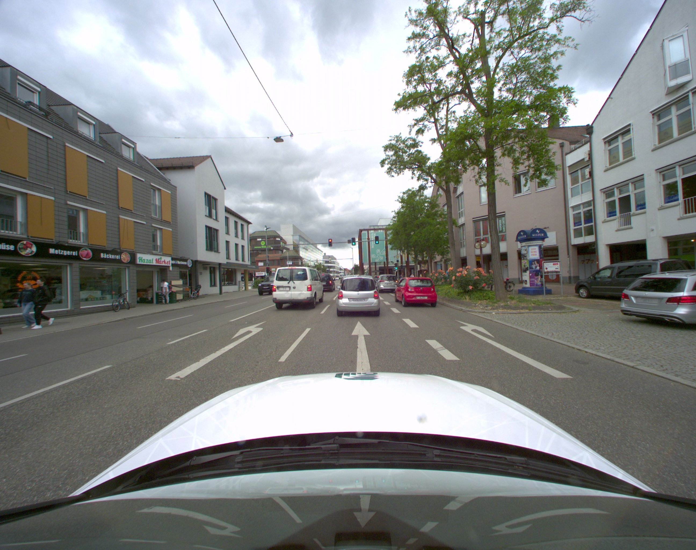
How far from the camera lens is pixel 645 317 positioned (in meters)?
7.39

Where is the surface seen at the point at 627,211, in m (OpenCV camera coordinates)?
(19.43, -4.31, 18.43)

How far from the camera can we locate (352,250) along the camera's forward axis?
64.9 meters

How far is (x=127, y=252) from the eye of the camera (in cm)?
1573

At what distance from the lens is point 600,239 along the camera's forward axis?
18.5 meters

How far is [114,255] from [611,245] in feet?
110

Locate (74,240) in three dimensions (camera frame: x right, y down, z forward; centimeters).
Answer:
(-1394, -162, 1306)

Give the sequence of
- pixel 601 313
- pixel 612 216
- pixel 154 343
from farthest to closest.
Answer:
pixel 612 216, pixel 601 313, pixel 154 343

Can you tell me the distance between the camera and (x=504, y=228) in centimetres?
2645

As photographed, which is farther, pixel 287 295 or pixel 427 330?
pixel 287 295

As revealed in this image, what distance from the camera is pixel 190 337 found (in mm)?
6607

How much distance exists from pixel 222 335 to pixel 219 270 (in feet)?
76.2

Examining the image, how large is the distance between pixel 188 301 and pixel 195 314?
9.80m

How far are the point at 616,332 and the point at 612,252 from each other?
22339mm

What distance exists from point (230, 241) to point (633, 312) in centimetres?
3698

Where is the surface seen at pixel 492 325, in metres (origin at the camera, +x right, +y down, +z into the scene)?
(4.23, 1.55, 7.90)

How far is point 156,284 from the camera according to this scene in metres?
18.8

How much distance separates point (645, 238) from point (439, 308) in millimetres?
14526

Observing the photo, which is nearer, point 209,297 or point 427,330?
point 427,330

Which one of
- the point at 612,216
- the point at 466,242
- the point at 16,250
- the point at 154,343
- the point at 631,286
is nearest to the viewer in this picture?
the point at 154,343

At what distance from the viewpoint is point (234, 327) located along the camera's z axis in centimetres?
793

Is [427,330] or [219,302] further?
[219,302]

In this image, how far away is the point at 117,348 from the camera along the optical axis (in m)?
5.93
